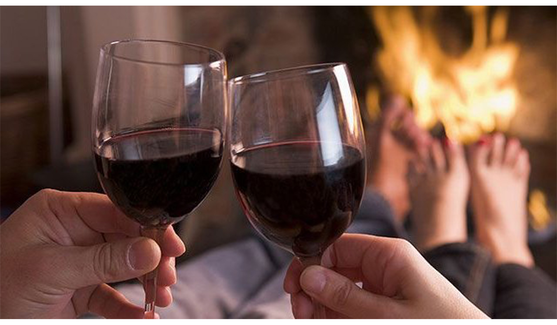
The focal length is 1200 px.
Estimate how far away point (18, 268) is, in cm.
78.5
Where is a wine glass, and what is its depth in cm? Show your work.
Pixel: (159, 131)
Opposite edges: (150, 316), (163, 42)
Span in pixels = √((163 − 150)² + (316 − 42)²) = 274 px
Real span ≈ 16.6 cm
Distance = focal length × real span ÷ span in pixels = 1200 × 16.6 ÷ 274 = 72.7 cm
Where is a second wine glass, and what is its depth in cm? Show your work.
Pixel: (298, 155)
Opposite edges: (291, 70), (316, 315)
Span in pixels = √((316 − 291)² + (315 − 70)²) = 246 px
Real span ≈ 14.6 cm
Distance = focal length × real span ÷ span in pixels = 1200 × 14.6 ÷ 246 = 71.2 cm
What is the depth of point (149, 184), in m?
0.720
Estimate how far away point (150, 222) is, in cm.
74.6
